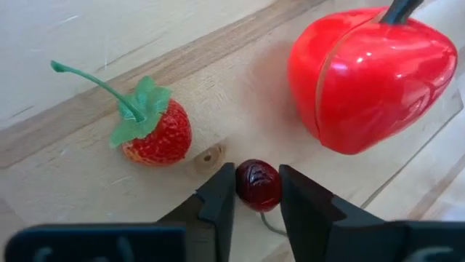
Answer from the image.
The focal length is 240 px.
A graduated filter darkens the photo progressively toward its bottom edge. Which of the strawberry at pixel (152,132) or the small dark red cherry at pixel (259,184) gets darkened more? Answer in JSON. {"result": "the small dark red cherry"}
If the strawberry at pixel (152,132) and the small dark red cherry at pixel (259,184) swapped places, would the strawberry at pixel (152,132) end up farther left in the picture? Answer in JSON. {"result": "no"}
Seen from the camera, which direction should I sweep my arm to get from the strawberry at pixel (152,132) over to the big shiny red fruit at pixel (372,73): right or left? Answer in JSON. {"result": "right"}
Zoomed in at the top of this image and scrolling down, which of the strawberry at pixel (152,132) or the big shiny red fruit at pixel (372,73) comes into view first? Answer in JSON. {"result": "the big shiny red fruit"}
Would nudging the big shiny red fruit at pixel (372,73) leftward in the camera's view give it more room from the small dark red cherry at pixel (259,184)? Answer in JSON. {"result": "no"}
